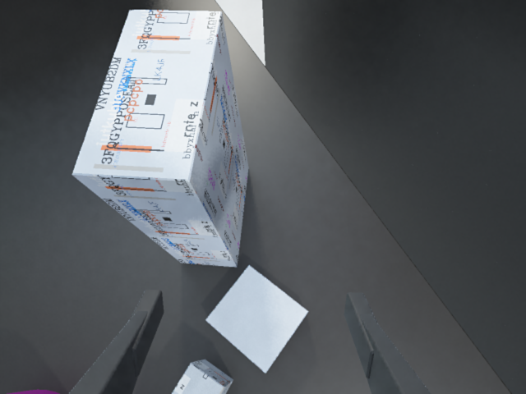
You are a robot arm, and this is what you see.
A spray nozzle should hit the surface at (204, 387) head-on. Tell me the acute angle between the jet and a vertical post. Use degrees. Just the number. 0
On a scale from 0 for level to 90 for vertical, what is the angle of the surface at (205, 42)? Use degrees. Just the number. 0
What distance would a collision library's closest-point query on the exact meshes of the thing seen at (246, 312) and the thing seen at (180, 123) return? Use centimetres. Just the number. 1.4
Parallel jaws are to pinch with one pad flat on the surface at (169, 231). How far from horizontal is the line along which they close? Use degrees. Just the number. 0
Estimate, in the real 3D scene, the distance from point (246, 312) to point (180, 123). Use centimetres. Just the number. 20.9
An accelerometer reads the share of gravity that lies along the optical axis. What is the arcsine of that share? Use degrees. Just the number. 66
